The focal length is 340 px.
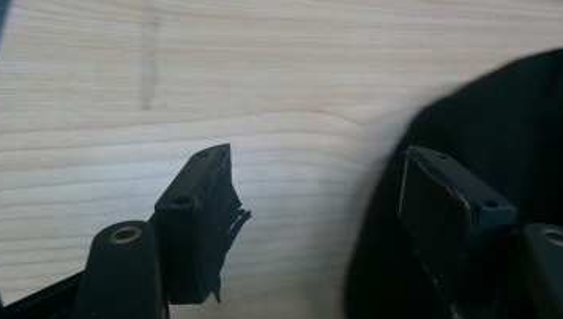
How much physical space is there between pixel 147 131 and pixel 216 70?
0.177ft

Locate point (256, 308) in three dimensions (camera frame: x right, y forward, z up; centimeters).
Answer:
(-1.2, 16.1, -7.1)

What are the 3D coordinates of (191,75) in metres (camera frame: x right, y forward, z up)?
(-0.052, 0.198, 0.049)

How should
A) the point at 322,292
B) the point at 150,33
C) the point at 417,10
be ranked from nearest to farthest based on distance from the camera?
the point at 322,292, the point at 150,33, the point at 417,10

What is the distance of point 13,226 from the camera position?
15.6cm

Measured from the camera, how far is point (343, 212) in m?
0.184

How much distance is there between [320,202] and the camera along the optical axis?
0.183 metres

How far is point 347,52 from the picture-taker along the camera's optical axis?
223mm

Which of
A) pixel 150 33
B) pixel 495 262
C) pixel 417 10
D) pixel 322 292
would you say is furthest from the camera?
pixel 417 10

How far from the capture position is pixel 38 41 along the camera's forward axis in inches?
7.62

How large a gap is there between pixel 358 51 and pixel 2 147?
0.680ft

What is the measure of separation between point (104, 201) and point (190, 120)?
58mm

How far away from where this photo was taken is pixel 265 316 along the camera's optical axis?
0.528 feet

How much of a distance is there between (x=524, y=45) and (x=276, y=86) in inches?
7.88

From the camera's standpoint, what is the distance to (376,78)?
0.719ft

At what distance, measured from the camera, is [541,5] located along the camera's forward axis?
0.276 metres

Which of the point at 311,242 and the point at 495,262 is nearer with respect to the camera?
the point at 495,262

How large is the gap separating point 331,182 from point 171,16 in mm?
143

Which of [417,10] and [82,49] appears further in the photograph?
[417,10]

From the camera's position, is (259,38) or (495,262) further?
(259,38)

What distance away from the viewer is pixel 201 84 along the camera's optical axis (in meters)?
0.196

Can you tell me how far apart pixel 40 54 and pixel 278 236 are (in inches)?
6.50

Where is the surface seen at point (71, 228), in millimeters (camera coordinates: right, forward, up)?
(-97, 159, -32)
